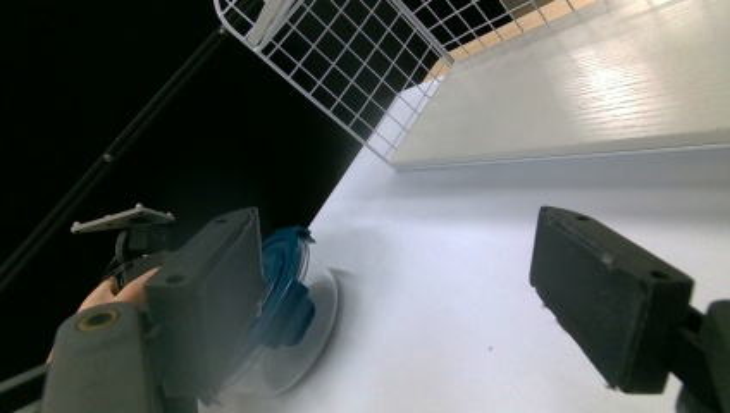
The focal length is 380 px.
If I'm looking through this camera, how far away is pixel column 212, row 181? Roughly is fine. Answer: 117 centimetres, roughly.
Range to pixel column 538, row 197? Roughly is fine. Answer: 23 centimetres, roughly.
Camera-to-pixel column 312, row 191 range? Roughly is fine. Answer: Maybe 132 centimetres.
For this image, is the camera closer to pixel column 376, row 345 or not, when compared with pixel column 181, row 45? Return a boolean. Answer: True
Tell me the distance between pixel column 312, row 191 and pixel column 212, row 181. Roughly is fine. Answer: Estimated: 33 centimetres.
